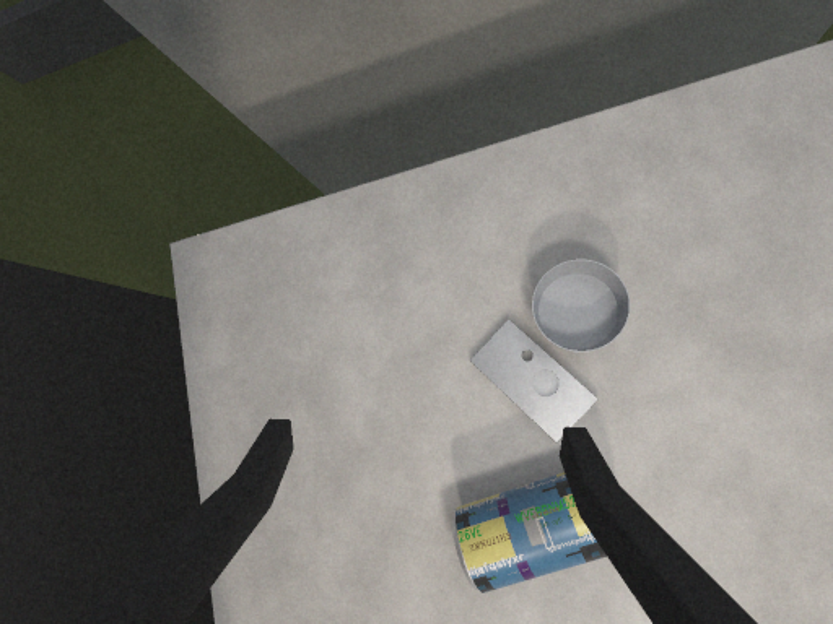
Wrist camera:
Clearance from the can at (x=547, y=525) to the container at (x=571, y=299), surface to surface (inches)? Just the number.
3.5

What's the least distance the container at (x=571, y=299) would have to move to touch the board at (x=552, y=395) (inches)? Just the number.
0.4

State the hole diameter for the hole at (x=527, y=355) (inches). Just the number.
0.4

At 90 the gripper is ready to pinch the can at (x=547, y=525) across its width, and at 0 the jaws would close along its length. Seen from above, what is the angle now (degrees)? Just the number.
22

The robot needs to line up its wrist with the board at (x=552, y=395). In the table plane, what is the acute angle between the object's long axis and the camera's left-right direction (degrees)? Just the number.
44

